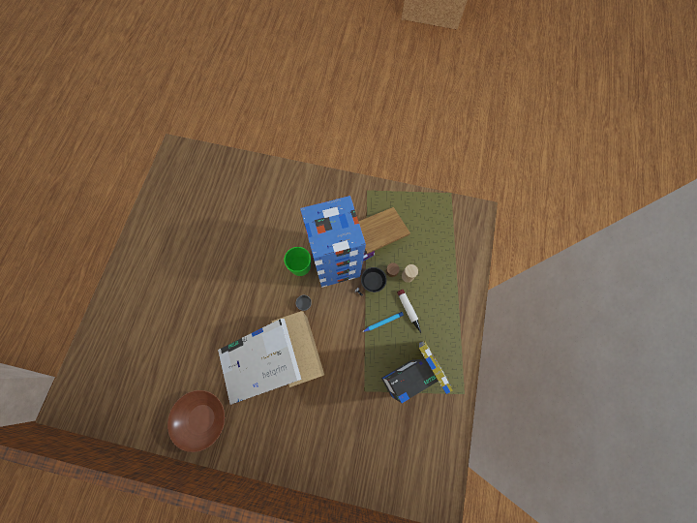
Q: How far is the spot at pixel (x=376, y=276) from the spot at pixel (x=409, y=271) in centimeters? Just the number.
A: 8.9
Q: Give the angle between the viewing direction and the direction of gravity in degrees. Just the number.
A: 17
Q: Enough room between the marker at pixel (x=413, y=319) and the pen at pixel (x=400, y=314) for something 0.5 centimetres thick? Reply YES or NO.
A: YES
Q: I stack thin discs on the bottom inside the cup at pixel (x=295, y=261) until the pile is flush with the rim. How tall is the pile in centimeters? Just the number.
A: 5.5
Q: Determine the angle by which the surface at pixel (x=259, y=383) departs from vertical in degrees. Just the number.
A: 54
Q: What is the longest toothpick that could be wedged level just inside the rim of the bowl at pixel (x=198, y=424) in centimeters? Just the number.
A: 11.9
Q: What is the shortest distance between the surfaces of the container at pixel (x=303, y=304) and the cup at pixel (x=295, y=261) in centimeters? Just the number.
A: 5.0
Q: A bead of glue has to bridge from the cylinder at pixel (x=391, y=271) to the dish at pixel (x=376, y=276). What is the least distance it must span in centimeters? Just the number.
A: 0.8
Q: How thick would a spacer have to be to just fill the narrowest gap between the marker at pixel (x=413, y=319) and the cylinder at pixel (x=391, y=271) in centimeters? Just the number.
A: 3.8
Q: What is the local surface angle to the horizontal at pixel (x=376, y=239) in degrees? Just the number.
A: 13
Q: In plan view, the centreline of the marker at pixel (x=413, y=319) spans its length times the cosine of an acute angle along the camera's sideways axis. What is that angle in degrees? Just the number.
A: 66
